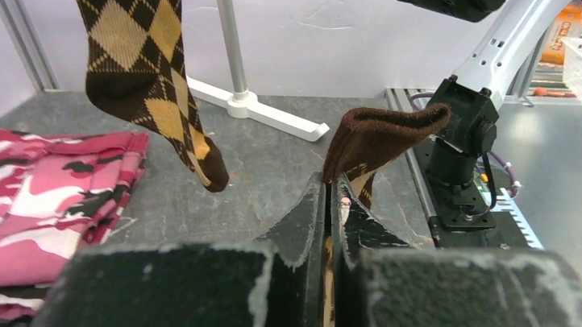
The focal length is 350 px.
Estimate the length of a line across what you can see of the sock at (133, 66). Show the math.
True size ≈ 7.8 cm
Edges: (86, 77), (183, 56)
Size in the image = √((183 - 86)² + (77 - 56)²) = 99 px
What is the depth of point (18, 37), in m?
0.67
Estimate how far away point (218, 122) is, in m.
0.63
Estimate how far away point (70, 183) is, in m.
0.43
